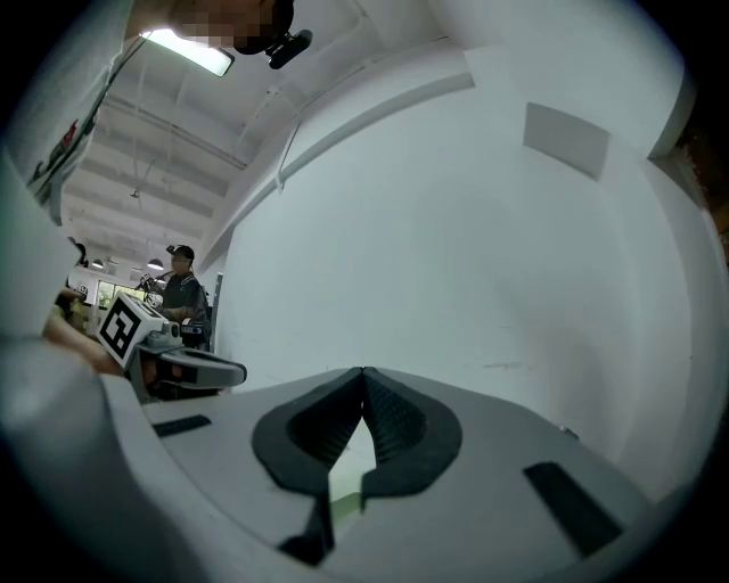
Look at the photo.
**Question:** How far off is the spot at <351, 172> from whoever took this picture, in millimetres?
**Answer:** 665 millimetres

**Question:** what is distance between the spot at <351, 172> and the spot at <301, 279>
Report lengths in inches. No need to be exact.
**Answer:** 20 inches

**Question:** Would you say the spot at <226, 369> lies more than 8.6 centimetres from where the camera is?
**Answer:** yes

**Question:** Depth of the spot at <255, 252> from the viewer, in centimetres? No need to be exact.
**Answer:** 105 centimetres

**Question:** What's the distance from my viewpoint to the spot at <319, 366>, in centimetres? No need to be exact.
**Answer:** 54 centimetres

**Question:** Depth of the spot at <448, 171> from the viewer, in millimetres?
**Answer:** 431 millimetres

